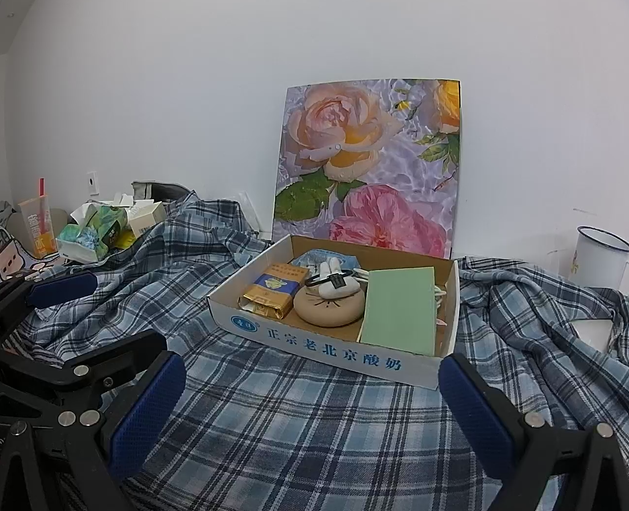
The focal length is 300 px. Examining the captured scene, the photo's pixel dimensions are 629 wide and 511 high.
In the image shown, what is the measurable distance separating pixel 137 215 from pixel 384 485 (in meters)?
0.578

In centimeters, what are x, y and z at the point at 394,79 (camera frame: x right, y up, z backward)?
(12.6, 27.9, -40.5)

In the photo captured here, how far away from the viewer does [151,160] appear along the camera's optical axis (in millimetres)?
716

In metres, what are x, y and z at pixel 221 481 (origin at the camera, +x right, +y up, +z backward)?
(-0.061, -0.149, -0.151)

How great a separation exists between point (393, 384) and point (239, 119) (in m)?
0.569

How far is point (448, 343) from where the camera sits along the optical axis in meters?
0.224

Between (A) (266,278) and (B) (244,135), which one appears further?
(B) (244,135)

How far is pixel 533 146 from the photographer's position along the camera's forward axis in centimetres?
38.2

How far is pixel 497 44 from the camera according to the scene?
33.9cm

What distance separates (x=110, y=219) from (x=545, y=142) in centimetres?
79.8

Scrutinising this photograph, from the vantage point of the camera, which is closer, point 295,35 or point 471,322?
point 471,322

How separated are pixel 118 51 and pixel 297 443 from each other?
43.10 inches

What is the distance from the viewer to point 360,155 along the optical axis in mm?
442

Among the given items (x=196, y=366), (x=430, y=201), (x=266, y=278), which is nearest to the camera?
(x=196, y=366)

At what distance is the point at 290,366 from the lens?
0.262 m

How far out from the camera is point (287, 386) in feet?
0.788

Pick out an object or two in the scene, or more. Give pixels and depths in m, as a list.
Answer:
- shirt (311,439): 0.188 m

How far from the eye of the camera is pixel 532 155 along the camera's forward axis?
0.387 metres
